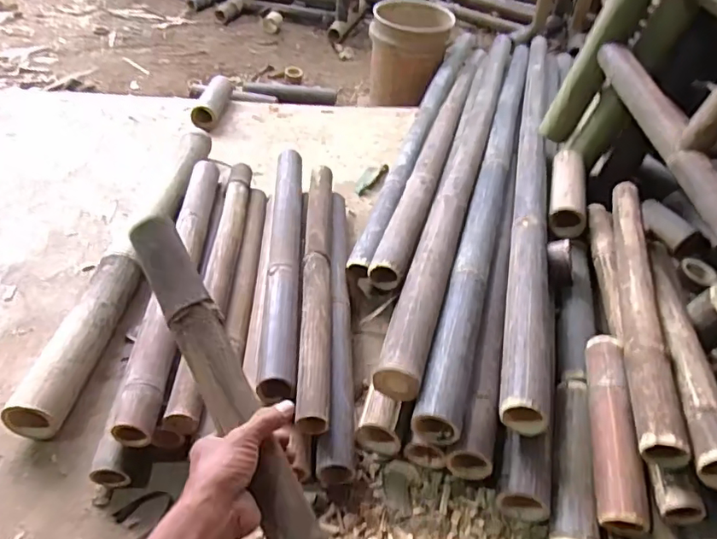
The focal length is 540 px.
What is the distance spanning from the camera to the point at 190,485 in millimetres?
457

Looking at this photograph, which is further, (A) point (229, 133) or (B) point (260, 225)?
(A) point (229, 133)

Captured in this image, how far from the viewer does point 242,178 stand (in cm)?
116.6

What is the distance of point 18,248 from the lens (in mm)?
1096

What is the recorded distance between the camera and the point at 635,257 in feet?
2.996

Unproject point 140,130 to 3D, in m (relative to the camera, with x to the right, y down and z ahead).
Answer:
(-0.591, -0.377, 1.472)

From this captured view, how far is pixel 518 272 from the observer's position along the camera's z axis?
88.6 centimetres

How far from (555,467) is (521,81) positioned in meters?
1.232

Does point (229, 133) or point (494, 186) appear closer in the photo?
point (494, 186)

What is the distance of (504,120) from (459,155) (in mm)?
274

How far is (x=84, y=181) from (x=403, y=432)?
983 mm

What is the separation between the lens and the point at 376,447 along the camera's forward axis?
2.565 feet

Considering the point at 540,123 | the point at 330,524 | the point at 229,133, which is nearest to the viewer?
the point at 330,524

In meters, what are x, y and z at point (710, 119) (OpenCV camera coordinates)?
(0.555, -0.237, 0.858)

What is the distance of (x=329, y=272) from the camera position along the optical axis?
3.189 ft

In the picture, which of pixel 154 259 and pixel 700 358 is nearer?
pixel 154 259

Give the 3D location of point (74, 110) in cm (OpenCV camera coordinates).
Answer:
(-81.3, -45.5, 155.6)

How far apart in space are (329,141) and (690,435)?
1125mm

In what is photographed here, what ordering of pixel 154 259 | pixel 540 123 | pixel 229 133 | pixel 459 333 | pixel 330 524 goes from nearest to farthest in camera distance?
pixel 154 259, pixel 330 524, pixel 459 333, pixel 540 123, pixel 229 133

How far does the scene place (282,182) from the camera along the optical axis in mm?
1129

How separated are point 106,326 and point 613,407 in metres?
0.765

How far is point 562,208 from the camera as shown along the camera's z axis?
41.71 inches

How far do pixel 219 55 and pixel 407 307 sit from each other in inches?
81.02
